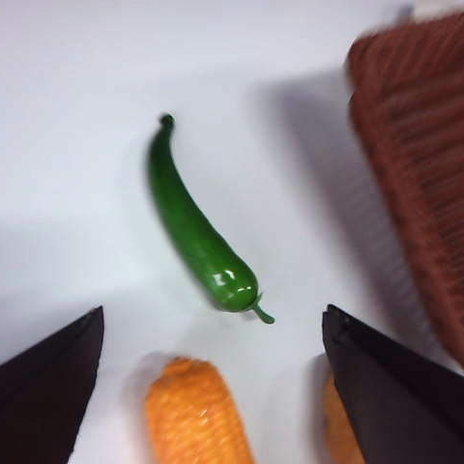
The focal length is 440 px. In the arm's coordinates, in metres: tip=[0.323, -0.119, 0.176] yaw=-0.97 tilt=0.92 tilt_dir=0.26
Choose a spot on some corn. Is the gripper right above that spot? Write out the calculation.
Corn: at (192, 417)
Going straight down, the gripper lands at: (109, 394)
Gap right in the picture ≈ 0.032 m
Gap up in the picture ≈ -0.016 m
Picture right, in the arm's axes = (cos(yaw), sin(yaw)) = (cos(-0.97), sin(-0.97)) = (0.565, -0.825)
Picture up, in the arm's axes = (-sin(yaw), cos(yaw)) = (0.825, 0.565)
Move = gap right * picture right + gap up * picture up = 0.032 * (0.565, -0.825) + (-0.016) * (0.825, 0.565) = (0.005, -0.035) m
New position = tip + move = (0.323, -0.119) + (0.005, -0.035) = (0.328, -0.154) m
Length of the move = sqrt(0.005^2 + (-0.035)^2) = 0.035 m
Lined up (within 0.02 m)? 0.035 >= 0.02, so no
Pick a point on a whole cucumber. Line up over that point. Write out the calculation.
Whole cucumber: at (199, 233)
Going straight down, the gripper lands at: (109, 394)
Gap right in the picture ≈ 0.043 m
Gap up in the picture ≈ 0.099 m
Picture right, in the arm's axes = (cos(yaw), sin(yaw)) = (cos(-0.97), sin(-0.97)) = (0.565, -0.825)
Picture up, in the arm's axes = (-sin(yaw), cos(yaw)) = (0.825, 0.565)
Move = gap right * picture right + gap up * picture up = 0.043 * (0.565, -0.825) + 0.099 * (0.825, 0.565) = (0.106, 0.020) m
New position = tip + move = (0.323, -0.119) + (0.106, 0.020) = (0.429, -0.099) m
Length of the move = sqrt(0.106^2 + 0.020^2) = 0.108 m
Lined up before moving (within 0.02 m)? 0.108 >= 0.02, so no
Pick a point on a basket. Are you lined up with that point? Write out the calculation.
Basket: at (449, 185)
Going straight down, the gripper lands at: (109, 394)
Gap right in the picture ≈ 0.253 m
Gap up in the picture ≈ 0.171 m
Picture right, in the arm's axes = (cos(yaw), sin(yaw)) = (cos(-0.97), sin(-0.97)) = (0.565, -0.825)
Picture up, in the arm's axes = (-sin(yaw), cos(yaw)) = (0.825, 0.565)
Move = gap right * picture right + gap up * picture up = 0.253 * (0.565, -0.825) + 0.171 * (0.825, 0.565) = (0.284, -0.112) m
New position = tip + move = (0.323, -0.119) + (0.284, -0.112) = (0.607, -0.231) m
Length of the move = sqrt(0.284^2 + (-0.112)^2) = 0.305 m
Lined up (within 0.02 m)? 0.305 >= 0.02, so no
